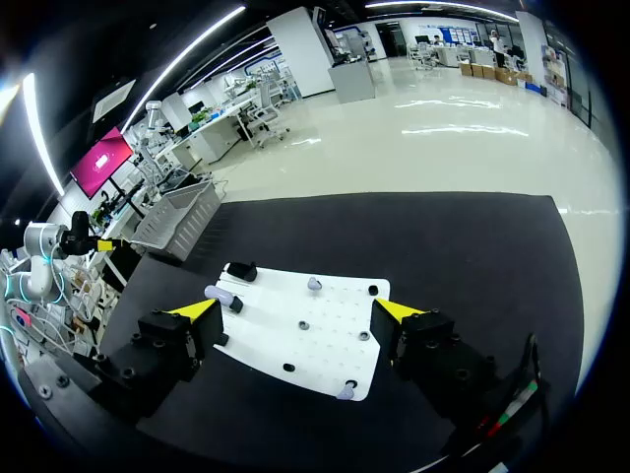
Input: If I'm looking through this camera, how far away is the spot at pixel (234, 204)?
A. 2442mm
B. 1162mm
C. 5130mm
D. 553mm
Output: D. 553mm
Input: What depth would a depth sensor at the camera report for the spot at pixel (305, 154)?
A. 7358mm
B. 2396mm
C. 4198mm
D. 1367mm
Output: B. 2396mm
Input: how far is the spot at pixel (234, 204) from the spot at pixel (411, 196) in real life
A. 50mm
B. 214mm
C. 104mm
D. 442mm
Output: D. 442mm
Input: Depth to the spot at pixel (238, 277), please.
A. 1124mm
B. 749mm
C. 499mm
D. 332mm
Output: D. 332mm
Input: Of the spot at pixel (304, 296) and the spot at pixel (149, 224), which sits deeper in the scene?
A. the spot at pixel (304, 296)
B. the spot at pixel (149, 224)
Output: B. the spot at pixel (149, 224)
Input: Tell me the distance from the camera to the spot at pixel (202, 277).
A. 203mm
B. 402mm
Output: B. 402mm
